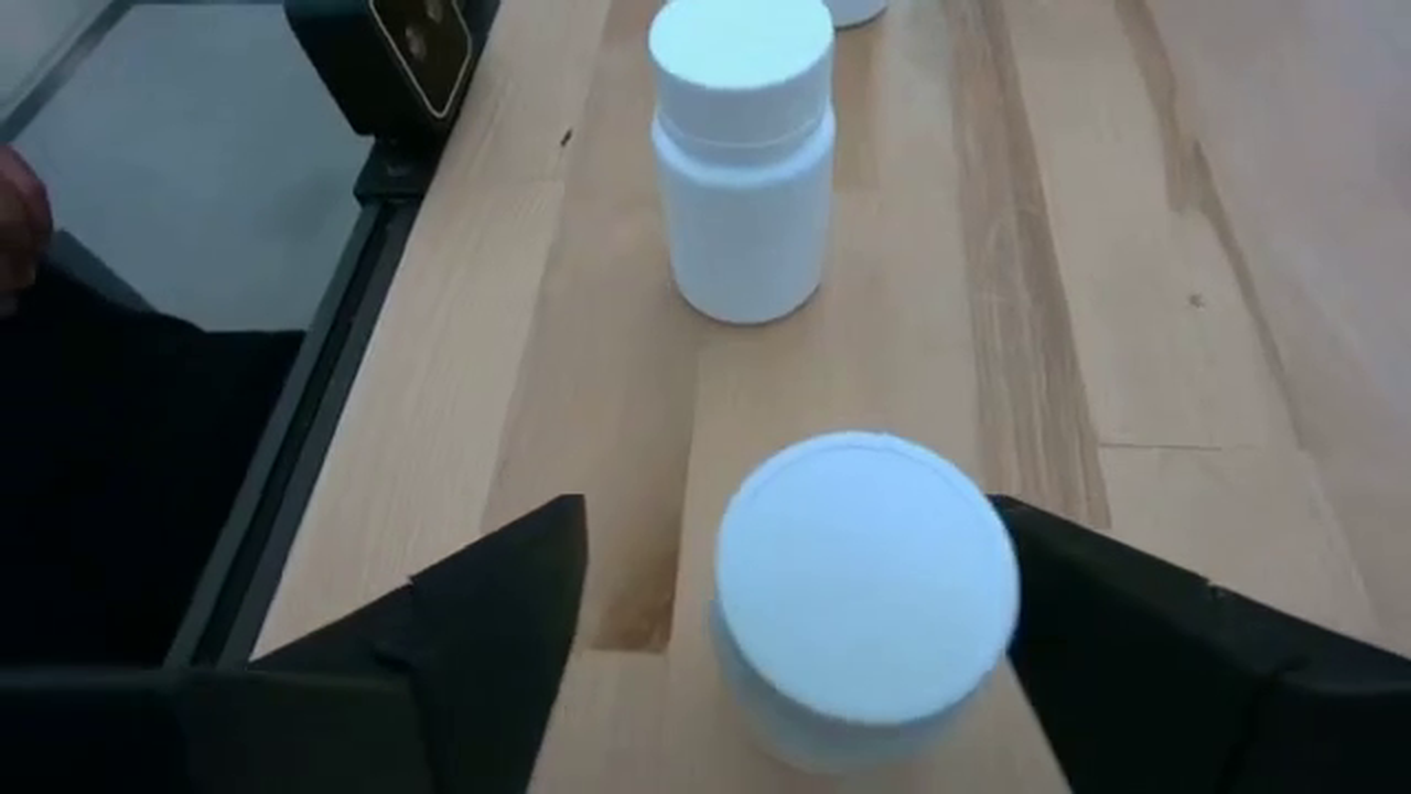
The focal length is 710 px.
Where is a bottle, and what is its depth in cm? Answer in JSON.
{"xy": [741, 51], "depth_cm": 12.8}
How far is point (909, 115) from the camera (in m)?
0.221
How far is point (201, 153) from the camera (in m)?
1.496
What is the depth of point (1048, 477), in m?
0.158
